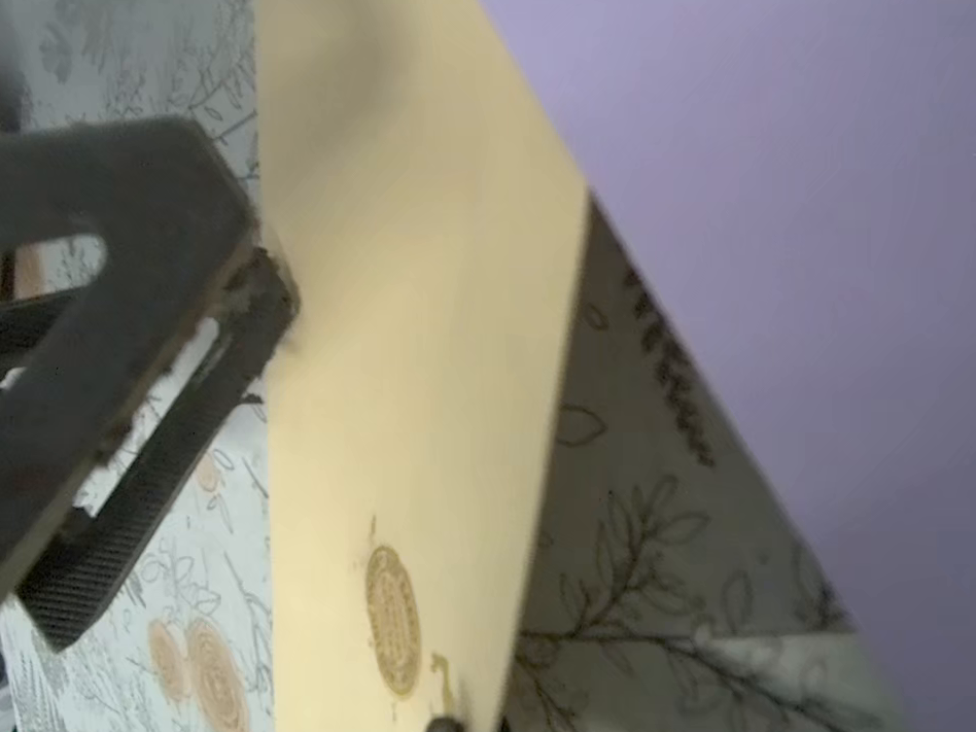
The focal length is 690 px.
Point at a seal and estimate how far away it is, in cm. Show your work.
Position in the image: (391, 619)
Opposite edges: (381, 546), (406, 697)
Apparent size = √((406 − 381)² + (697 − 546)²) = 153 px
True size ≈ 2.8 cm
Depth = focal length × true size ÷ apparent size = 690 × 2.8 ÷ 153 = 12.6 cm
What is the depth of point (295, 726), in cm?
17.2
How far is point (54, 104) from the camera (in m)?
0.232
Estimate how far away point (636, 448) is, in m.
0.091
